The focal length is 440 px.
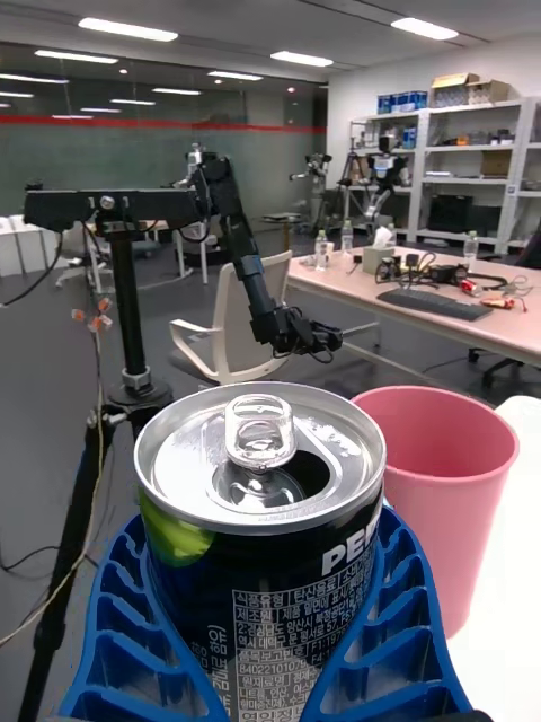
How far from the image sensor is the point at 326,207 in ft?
25.38

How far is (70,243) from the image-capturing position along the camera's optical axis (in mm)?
4946

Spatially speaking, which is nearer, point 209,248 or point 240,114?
point 209,248

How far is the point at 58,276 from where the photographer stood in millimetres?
5664

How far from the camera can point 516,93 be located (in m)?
6.10

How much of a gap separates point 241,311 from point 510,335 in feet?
3.37

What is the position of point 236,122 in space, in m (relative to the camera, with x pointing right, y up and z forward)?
(-0.520, 3.868, 7.071)

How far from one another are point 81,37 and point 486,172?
5721 millimetres

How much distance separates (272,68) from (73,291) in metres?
4.82

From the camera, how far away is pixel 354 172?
22.084 ft

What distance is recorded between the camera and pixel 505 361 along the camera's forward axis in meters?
2.83

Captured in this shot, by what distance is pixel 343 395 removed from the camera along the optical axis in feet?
8.95

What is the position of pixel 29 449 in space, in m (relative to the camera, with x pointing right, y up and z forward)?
(-1.217, -0.439, 2.246)

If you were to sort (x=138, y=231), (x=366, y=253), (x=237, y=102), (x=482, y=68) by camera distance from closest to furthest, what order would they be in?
(x=138, y=231) → (x=366, y=253) → (x=482, y=68) → (x=237, y=102)

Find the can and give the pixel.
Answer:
(264, 530)

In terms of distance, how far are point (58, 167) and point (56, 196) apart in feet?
21.77

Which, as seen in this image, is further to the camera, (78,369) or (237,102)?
(237,102)

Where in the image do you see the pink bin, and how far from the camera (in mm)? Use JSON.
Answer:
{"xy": [444, 498], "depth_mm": 362}

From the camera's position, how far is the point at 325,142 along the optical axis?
7852 millimetres
